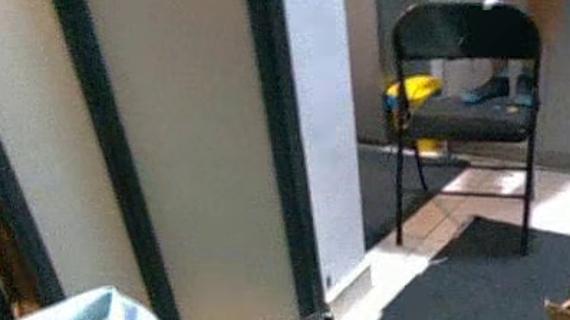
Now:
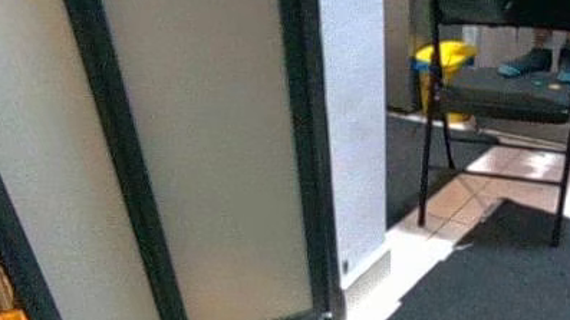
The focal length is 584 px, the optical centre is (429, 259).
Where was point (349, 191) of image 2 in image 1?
[328, 211]
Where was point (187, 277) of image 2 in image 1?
[184, 295]
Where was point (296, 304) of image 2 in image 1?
[285, 318]
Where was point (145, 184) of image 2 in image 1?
[144, 211]
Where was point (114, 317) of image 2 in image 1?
out of view
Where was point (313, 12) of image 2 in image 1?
[286, 53]
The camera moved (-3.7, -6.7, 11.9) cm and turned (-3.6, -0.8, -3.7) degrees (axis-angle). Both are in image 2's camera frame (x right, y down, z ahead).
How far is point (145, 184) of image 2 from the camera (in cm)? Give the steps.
Match in image 1: (144, 211)
Lens distortion: small
Without the rotation = (144, 211) rotated by (3.6, 0.8, 3.7) degrees = (157, 156)
Shift in y = 156 − 184 = -28 px
Pixels from centre = 156 − 259 = -103 px
Depth = (focal length × move down − pixels from centre × move ahead) / shift = (584 × (-6.7) − (-103) × 11.9) / (-28) = (-3912.8 − (-1225.7)) / (-28) = -2687.1 / (-28) = 96.0 cm
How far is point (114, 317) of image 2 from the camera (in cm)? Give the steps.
Match in image 1: out of view, so can't triangulate
Depth ≈ 92.8 cm
